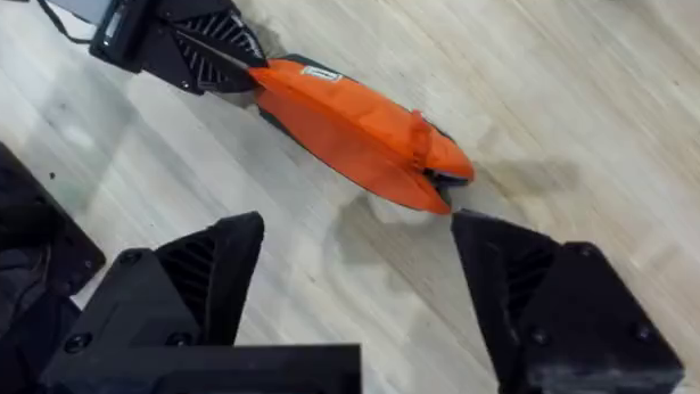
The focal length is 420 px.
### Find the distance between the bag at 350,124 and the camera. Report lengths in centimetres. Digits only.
34.9

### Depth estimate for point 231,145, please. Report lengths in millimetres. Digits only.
463

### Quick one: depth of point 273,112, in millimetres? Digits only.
405

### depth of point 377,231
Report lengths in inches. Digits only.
17.6

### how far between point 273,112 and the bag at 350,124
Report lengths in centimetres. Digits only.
9.5

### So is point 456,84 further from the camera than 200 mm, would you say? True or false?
True.

